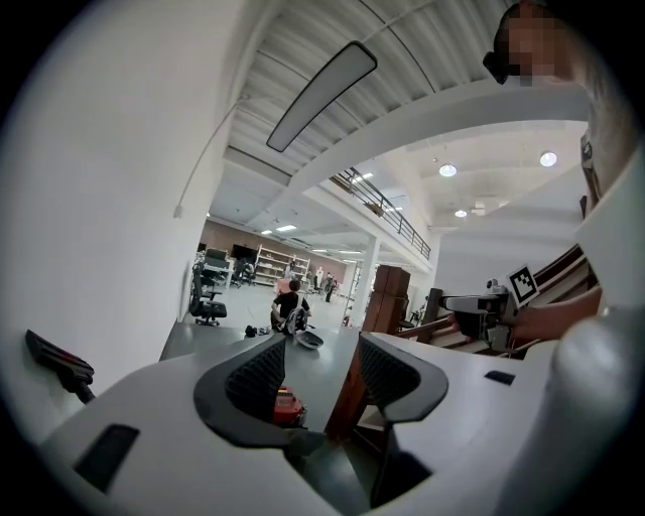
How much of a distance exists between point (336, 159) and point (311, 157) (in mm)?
486

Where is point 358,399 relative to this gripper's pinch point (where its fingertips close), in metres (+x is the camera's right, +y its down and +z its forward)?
(0.205, 0.792, 0.603)

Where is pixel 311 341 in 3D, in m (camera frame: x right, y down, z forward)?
(-0.166, 1.237, 2.137)

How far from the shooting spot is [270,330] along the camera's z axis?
87.12 inches

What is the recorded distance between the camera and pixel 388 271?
808mm

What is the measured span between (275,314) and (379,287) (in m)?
2.067

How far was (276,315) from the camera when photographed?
237.1cm

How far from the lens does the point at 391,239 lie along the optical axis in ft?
13.800

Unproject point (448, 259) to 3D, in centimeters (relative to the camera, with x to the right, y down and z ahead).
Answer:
(168.5, 0.1, 169.8)

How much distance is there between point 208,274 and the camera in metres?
4.414

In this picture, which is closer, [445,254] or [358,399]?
[358,399]

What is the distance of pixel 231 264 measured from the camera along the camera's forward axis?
14.988ft

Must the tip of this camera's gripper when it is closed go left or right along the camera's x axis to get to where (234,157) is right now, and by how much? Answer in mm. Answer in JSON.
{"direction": "left", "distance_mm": 1331}

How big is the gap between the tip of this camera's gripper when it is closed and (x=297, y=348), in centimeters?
223.6

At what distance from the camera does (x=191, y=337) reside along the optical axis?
137.0cm

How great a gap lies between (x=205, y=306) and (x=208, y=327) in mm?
345

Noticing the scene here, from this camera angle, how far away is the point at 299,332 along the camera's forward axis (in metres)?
2.255

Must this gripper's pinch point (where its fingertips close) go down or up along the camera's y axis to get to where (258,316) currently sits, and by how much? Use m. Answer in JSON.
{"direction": "down", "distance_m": 1.355}

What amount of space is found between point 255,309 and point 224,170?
3.421 meters

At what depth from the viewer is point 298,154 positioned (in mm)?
1829

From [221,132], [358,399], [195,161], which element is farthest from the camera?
[221,132]

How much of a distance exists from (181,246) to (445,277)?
3.193 metres

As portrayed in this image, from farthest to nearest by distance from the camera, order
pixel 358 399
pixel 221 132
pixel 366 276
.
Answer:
pixel 366 276 > pixel 221 132 > pixel 358 399

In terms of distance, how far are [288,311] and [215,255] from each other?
356.9cm

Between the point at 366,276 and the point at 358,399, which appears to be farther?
the point at 366,276

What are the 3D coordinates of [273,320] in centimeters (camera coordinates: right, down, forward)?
(-85.0, 106.5, 245.9)

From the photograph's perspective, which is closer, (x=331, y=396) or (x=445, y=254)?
(x=331, y=396)
